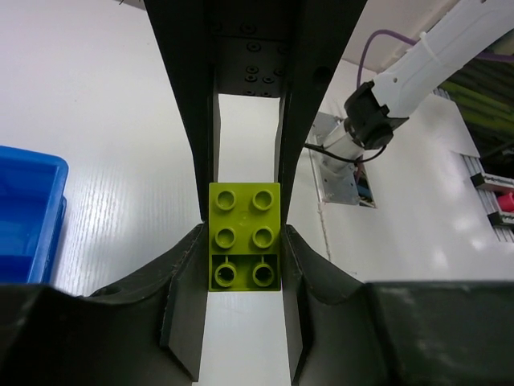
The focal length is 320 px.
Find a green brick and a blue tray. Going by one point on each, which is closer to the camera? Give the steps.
Green brick: at (243, 209), depth ≈ 14.1 cm
Blue tray: at (33, 177), depth ≈ 30.9 cm
Comparison: 14.1 < 30.9
Closer: green brick
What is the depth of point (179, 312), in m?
0.086
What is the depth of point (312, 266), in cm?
9.3
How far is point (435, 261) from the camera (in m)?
0.602
